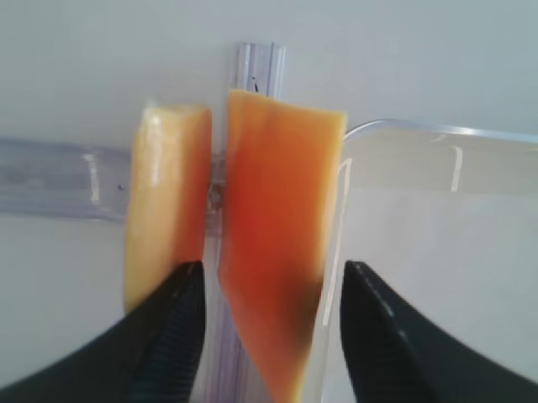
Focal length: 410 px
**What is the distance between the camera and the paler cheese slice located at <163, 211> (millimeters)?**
Around 95 mm.

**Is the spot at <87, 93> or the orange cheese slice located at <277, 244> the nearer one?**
The orange cheese slice located at <277, 244>.

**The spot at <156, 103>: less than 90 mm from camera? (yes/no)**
No.

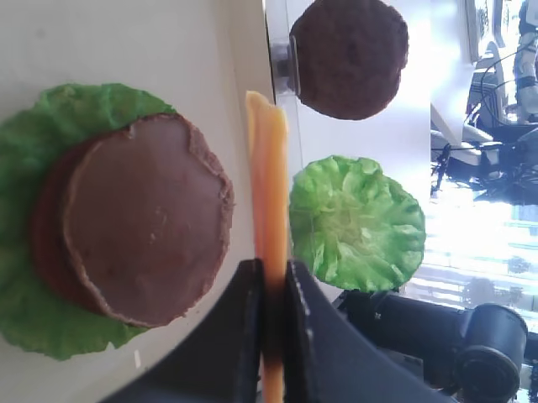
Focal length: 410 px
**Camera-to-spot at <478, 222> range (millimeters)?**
Around 3525 mm.

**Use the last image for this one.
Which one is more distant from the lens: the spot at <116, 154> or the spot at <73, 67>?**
The spot at <73, 67>.

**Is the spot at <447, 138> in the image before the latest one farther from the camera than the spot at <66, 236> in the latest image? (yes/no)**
Yes.

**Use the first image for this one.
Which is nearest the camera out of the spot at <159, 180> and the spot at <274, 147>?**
The spot at <159, 180>.

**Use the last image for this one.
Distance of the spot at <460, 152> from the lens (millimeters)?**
Around 1376 mm.

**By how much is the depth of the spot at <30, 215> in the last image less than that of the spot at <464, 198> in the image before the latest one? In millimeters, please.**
43 mm.

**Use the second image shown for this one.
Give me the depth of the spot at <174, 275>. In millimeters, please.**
Around 186 mm.

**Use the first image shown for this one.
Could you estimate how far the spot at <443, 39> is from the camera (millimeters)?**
Around 178 mm.

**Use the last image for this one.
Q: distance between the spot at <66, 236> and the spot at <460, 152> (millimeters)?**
Around 1423 mm.

